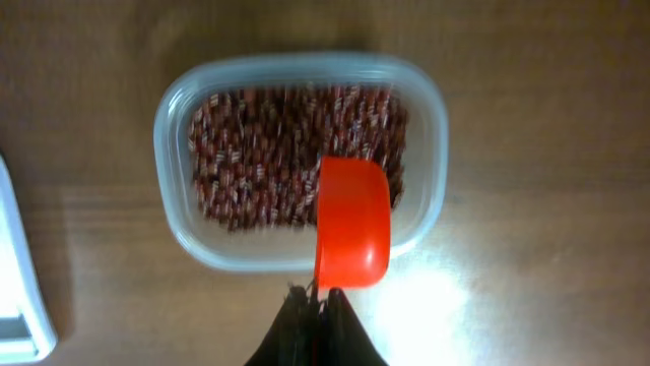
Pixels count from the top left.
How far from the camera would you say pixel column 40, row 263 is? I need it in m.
0.258 m
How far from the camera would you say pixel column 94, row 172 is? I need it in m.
0.244 m
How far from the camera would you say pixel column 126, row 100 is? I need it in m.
0.234 m
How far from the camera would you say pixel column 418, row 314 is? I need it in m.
0.303 m
